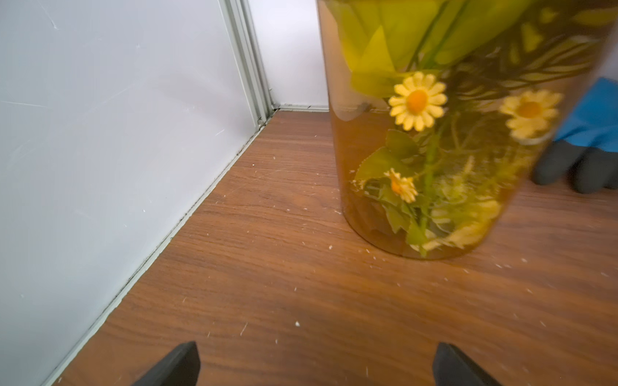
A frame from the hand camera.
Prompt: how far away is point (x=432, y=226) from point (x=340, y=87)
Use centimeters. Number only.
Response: 11.4

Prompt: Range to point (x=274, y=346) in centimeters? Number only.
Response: 17.6

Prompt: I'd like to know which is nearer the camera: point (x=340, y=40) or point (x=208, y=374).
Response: point (x=340, y=40)

